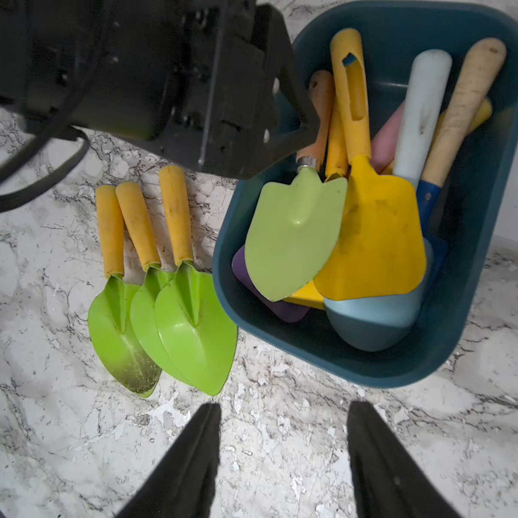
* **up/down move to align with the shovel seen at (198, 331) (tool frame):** down by 0.077 m
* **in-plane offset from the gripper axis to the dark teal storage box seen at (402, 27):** right by 0.093 m, up by 0.134 m
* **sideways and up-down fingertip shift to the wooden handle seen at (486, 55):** right by 0.131 m, up by 0.113 m
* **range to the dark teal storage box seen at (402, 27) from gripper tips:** 0.262 m
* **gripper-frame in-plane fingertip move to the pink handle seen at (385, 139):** right by 0.082 m, up by 0.064 m
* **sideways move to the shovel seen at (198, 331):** left by 0.068 m
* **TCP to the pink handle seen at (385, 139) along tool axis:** 0.177 m
